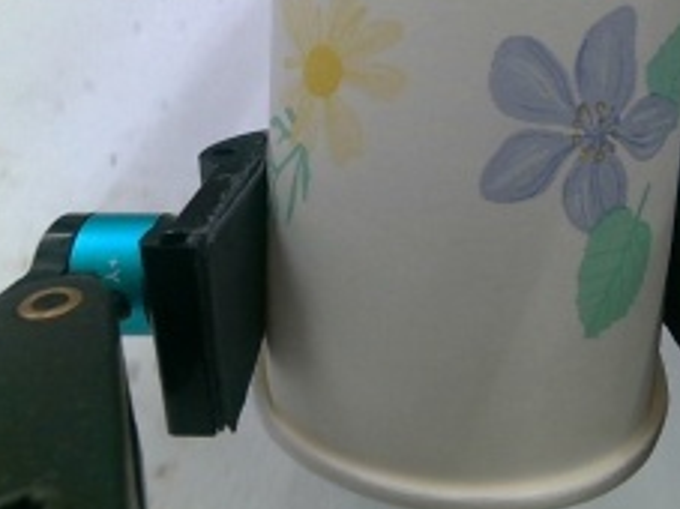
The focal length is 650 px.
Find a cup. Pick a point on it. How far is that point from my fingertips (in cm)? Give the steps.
Where the fingertips would meet: at (457, 213), depth ≈ 11.4 cm
Cup: at (471, 112), depth ≈ 7.1 cm
Ahead = object depth - fingertip depth = 7.1 - 11.4 = -4.3 cm
Right of the fingertips ≈ -0.2 cm
Down from the fingertips ≈ -1.4 cm
Distance = √(ahead² + right² + down²) = √((-4.3)² + (-0.2)² + (-1.4)²) = 4.5 cm
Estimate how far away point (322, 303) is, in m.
0.081
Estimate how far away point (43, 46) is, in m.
0.273
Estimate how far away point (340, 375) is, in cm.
8.1
